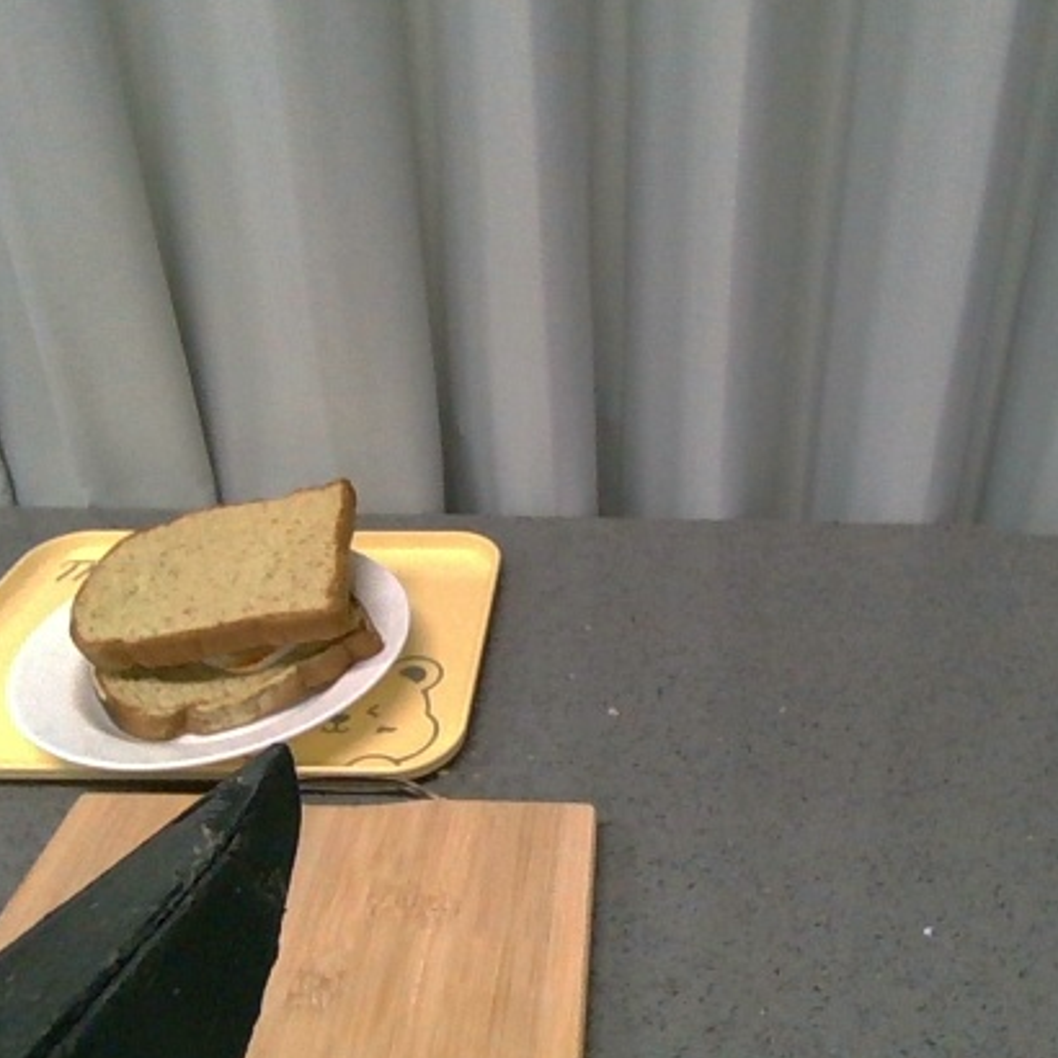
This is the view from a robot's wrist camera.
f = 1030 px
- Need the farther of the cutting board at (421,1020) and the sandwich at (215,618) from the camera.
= sandwich
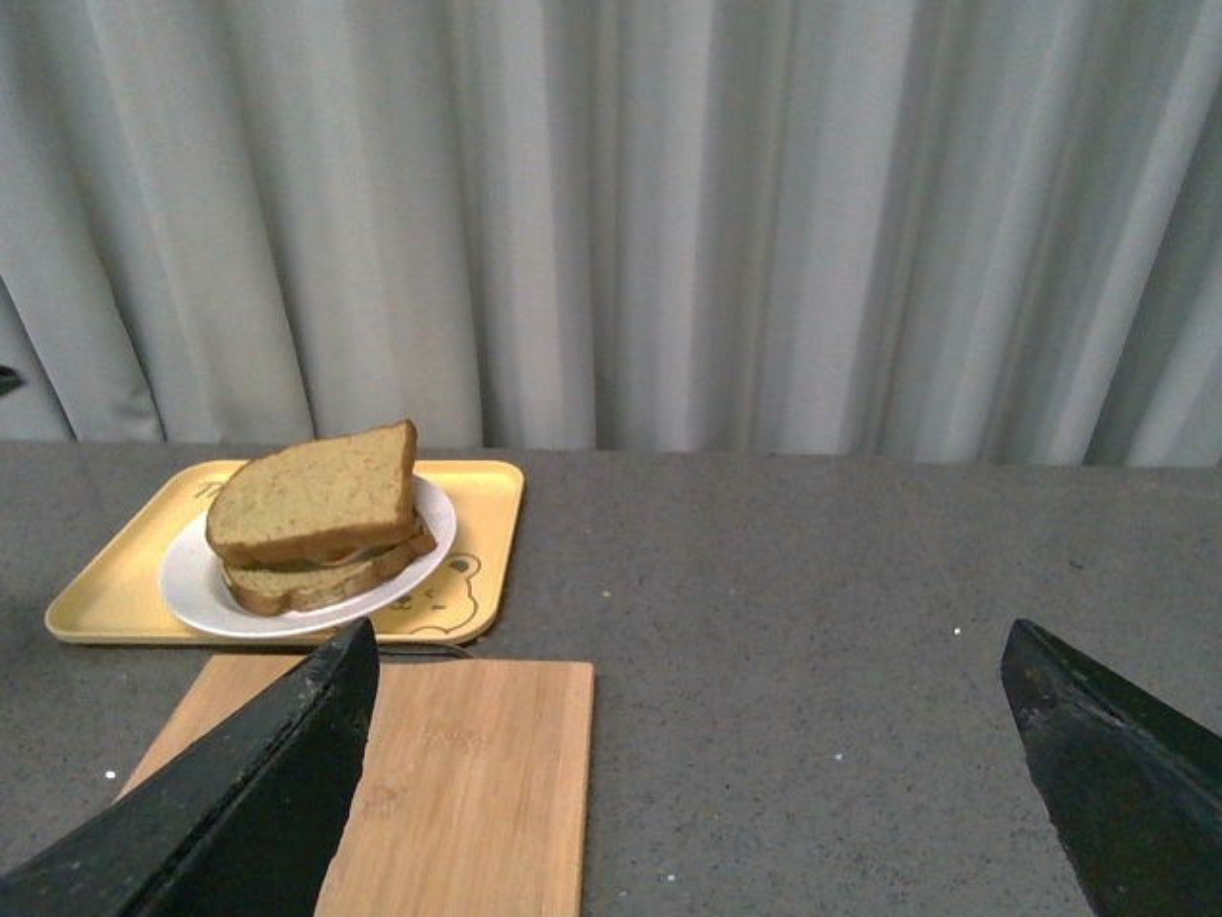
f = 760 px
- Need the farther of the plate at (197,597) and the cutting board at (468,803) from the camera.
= plate
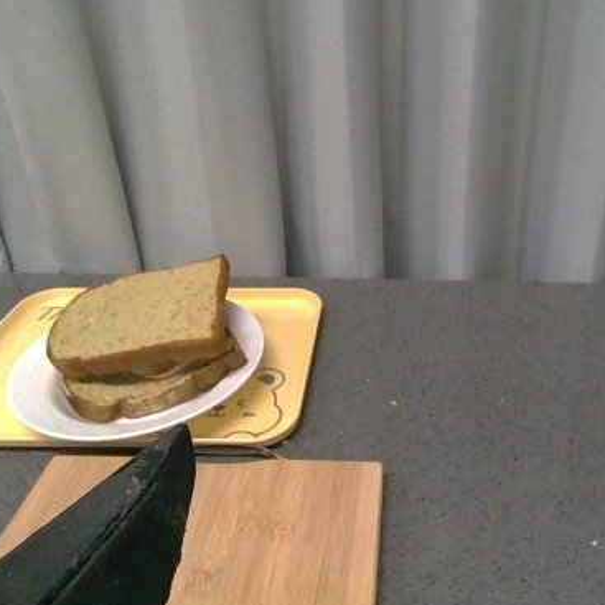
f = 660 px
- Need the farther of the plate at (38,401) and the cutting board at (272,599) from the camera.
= plate
